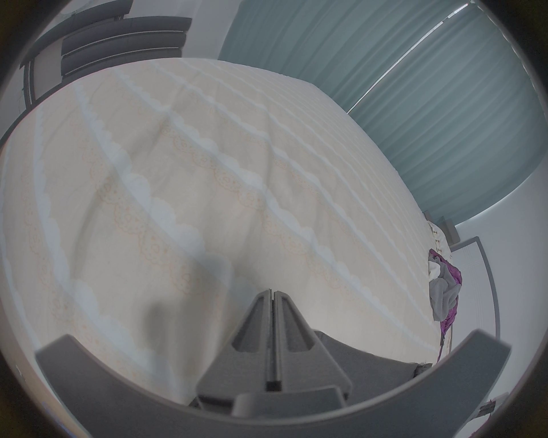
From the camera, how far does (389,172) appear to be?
59.6 cm

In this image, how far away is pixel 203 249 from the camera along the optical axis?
0.308 ft

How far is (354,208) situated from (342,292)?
137 millimetres

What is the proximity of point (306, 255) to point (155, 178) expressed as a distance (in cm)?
14.4

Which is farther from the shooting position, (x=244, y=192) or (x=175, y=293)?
(x=244, y=192)

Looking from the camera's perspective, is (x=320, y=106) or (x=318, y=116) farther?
(x=320, y=106)

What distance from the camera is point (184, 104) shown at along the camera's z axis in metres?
0.142

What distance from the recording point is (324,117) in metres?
0.400

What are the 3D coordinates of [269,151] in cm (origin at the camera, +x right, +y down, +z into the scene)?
(-0.5, -8.3, 17.2)

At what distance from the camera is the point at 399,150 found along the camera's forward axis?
99.7cm

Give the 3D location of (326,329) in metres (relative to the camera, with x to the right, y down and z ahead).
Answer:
(0.048, 0.100, 0.111)

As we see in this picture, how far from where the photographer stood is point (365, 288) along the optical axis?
0.521ft

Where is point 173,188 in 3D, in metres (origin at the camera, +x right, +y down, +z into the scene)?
(-0.076, -0.024, 0.098)

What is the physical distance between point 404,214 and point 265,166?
55.0 centimetres

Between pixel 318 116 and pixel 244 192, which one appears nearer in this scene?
pixel 244 192

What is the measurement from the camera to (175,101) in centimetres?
13.5

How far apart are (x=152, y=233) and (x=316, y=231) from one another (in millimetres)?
145

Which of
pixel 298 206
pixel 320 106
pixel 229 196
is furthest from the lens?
pixel 320 106

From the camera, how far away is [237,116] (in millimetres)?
178

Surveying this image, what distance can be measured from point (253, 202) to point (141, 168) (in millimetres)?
99

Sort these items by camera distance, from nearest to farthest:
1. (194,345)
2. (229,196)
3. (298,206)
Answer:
(194,345)
(229,196)
(298,206)

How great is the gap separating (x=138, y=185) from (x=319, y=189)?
0.192m

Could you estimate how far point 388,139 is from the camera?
3.275 feet
